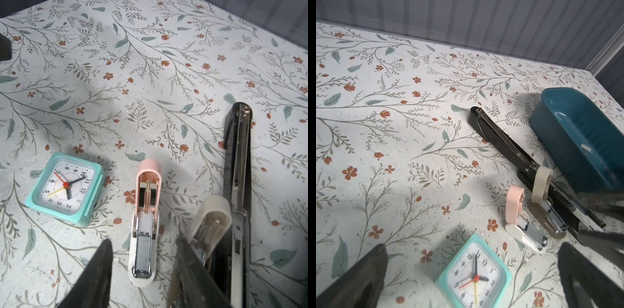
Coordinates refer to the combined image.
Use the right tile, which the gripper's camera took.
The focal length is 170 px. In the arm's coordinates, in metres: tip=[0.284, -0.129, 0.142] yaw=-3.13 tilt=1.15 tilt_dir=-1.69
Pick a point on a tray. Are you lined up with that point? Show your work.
Tray: pixel (553, 138)
Where the gripper would land, going straight down: (442, 274)
Gap right in the picture ≈ 0.197 m
Gap up in the picture ≈ 0.212 m
Picture right, in the arm's axes = (cos(yaw), sin(yaw)) = (cos(-3.13), sin(-3.13)) = (-1.000, -0.012)
Picture up, in the arm's axes = (-sin(yaw), cos(yaw)) = (0.012, -1.000)
Move = gap right * picture right + gap up * picture up = 0.197 * (-1.000, -0.012) + 0.212 * (0.012, -1.000) = (-0.194, -0.214) m
Target = tip + move = (0.284, -0.129) + (-0.194, -0.214) = (0.090, -0.343) m
Distance to move = sqrt((-0.194)^2 + (-0.214)^2) = 0.289 m
Lined up (within 0.02 m)? 0.289 >= 0.02, so no
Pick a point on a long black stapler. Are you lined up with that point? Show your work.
Long black stapler: pixel (503, 140)
Where the gripper would land, going straight down: (442, 274)
Gap right in the picture ≈ 0.087 m
Gap up in the picture ≈ 0.186 m
Picture right, in the arm's axes = (cos(yaw), sin(yaw)) = (cos(-3.13), sin(-3.13)) = (-1.000, -0.012)
Picture up, in the arm's axes = (-sin(yaw), cos(yaw)) = (0.012, -1.000)
Move = gap right * picture right + gap up * picture up = 0.087 * (-1.000, -0.012) + 0.186 * (0.012, -1.000) = (-0.085, -0.187) m
Target = tip + move = (0.284, -0.129) + (-0.085, -0.187) = (0.199, -0.316) m
Distance to move = sqrt((-0.085)^2 + (-0.187)^2) = 0.205 m
Lined up (within 0.02 m)? 0.205 >= 0.02, so no
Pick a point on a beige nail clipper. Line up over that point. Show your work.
Beige nail clipper: pixel (544, 192)
Where the gripper would land, going straight down: (442, 274)
Gap right in the picture ≈ 0.145 m
Gap up in the picture ≈ 0.101 m
Picture right, in the arm's axes = (cos(yaw), sin(yaw)) = (cos(-3.13), sin(-3.13)) = (-1.000, -0.012)
Picture up, in the arm's axes = (-sin(yaw), cos(yaw)) = (0.012, -1.000)
Move = gap right * picture right + gap up * picture up = 0.145 * (-1.000, -0.012) + 0.101 * (0.012, -1.000) = (-0.144, -0.103) m
Target = tip + move = (0.284, -0.129) + (-0.144, -0.103) = (0.140, -0.232) m
Distance to move = sqrt((-0.144)^2 + (-0.103)^2) = 0.177 m
Lined up already (within 0.02 m)? 0.177 >= 0.02, so no
